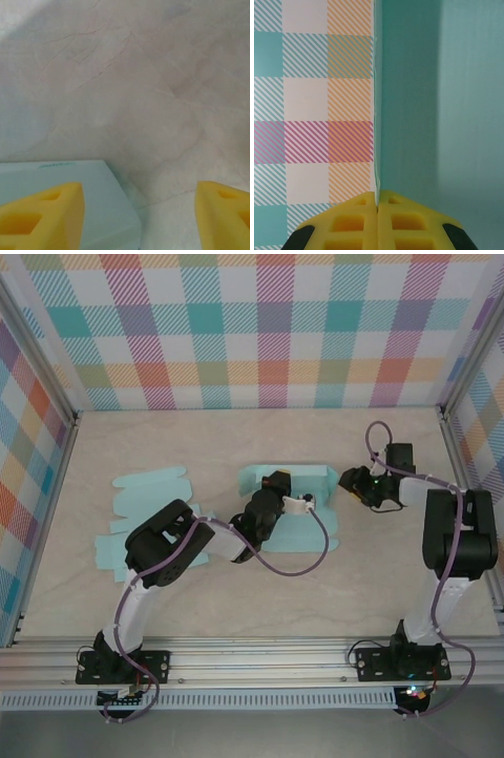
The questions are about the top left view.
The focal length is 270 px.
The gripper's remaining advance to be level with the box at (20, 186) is 2.0cm.
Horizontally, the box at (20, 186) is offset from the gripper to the left.
